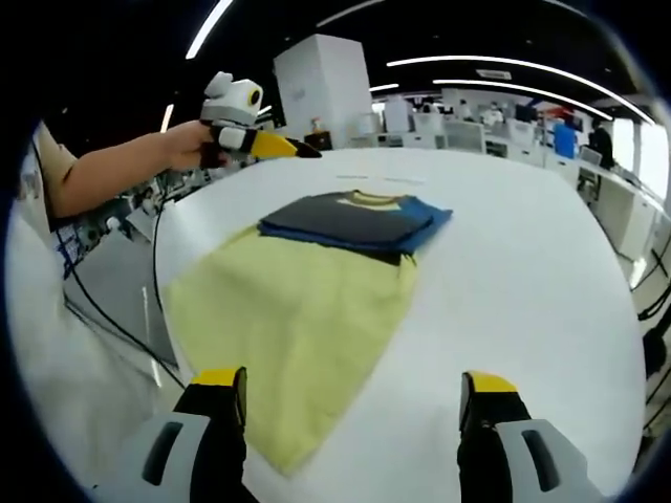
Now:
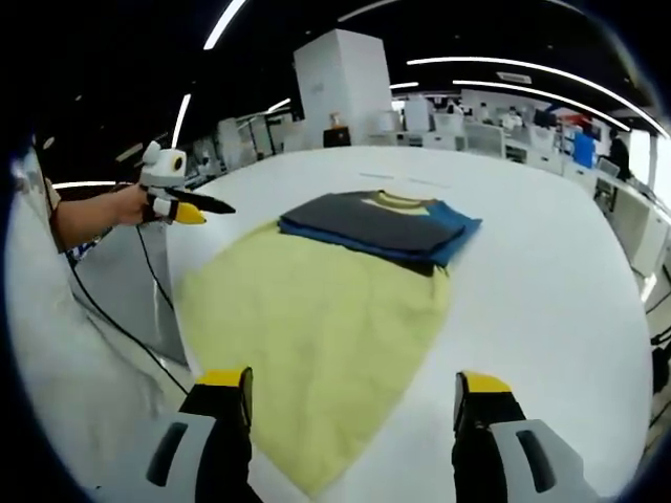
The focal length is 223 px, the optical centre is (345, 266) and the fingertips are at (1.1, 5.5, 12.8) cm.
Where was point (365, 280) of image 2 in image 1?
[336, 273]
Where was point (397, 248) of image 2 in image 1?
[367, 241]
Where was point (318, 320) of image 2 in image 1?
[292, 312]
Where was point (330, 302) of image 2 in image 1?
[304, 295]
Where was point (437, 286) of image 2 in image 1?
[404, 274]
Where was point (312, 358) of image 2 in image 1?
[287, 348]
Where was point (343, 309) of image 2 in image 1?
[315, 300]
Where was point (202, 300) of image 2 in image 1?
[189, 302]
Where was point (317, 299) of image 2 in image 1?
[292, 292]
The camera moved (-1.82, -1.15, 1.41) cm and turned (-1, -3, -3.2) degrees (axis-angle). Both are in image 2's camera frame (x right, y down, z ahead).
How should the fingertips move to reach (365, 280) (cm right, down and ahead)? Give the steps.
Match in image 1: (336, 273)
Lens distortion: small
Corrected for the turn = (336, 273) rotated by (1, 3, 3.2) degrees = (347, 269)
Disparity in x = 347 - 365 = -18 px
Pixels from centre = 347 - 345 = 2 px
Depth = (focal length * move right - pixels from centre * move ahead) / disparity = (223 * (-1.82) - 2 * 1.41) / (-18) = (-405.86 - 2.82) / (-18) = -408.68 / (-18) = 22.7 cm
Right of the camera = (x - centre x) * depth / focal length = (365 - 345) * 22.7 / 223 = 2.0 cm
Down from the camera = (y - centre y) * depth / focal length = (280 - 266) * 22.7 / 223 = 1.4 cm
From the fingertips = (right, down, depth) - fingertips = (2.0, 1.4, 22.7) - (1.1, 5.5, 12.8) = (0.9, -4.1, 9.9) cm
Is that point where the fingertips would close? no
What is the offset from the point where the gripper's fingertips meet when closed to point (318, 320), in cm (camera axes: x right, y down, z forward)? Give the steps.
Match in image 1: (292, 312)
Lens distortion: too large to triangulate
Depth by eye: about 19.9 cm
Right of the camera = (x - centre x) * depth / focal length = (318 - 345) * 19.9 / 223 = -2.4 cm
Down from the camera = (y - centre y) * depth / focal length = (320 - 266) * 19.9 / 223 = 4.8 cm
From the fingertips = (right, down, depth) - fingertips = (-2.4, 4.8, 19.9) - (1.1, 5.5, 12.8) = (-3.5, -0.7, 7.1) cm
Is that point where the fingertips would close? no
